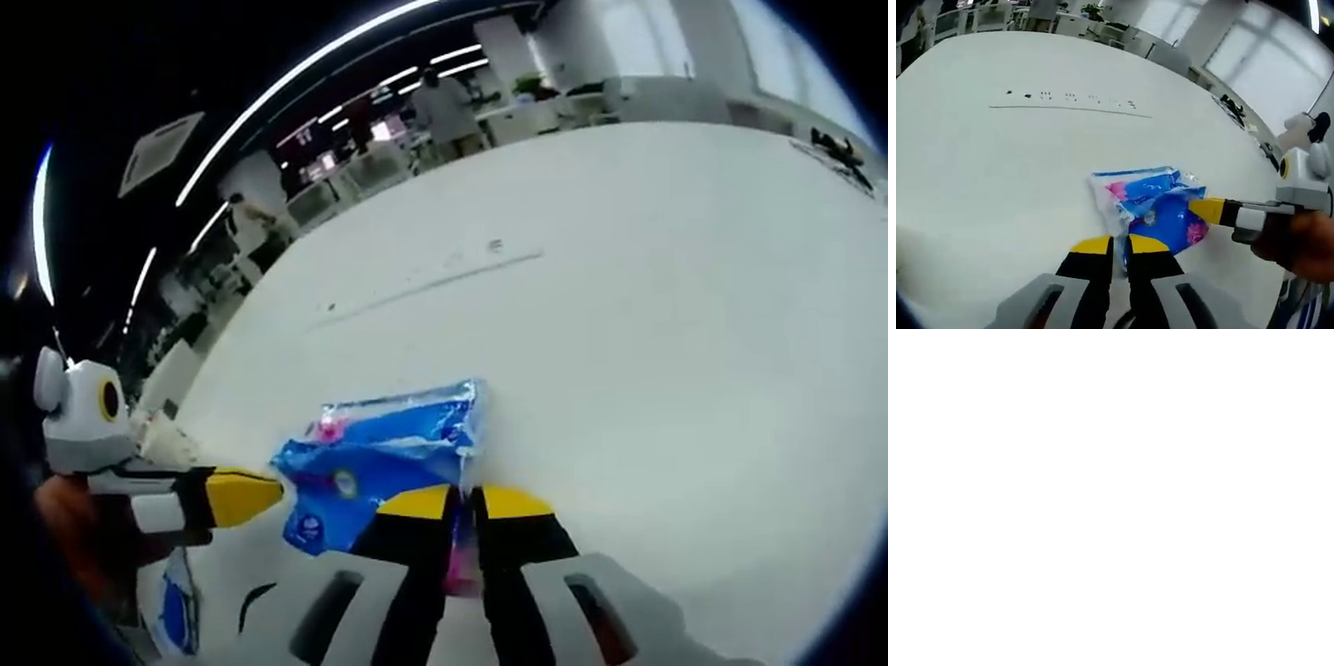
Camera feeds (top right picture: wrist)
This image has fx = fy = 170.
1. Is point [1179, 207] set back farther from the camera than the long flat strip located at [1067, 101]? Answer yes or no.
no
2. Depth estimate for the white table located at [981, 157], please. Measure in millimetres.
134 millimetres
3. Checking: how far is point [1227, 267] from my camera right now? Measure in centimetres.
17.2 centimetres
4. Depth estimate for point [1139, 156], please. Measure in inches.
9.4 inches
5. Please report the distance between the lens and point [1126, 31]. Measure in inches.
92.3 inches
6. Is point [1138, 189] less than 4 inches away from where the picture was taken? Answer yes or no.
no
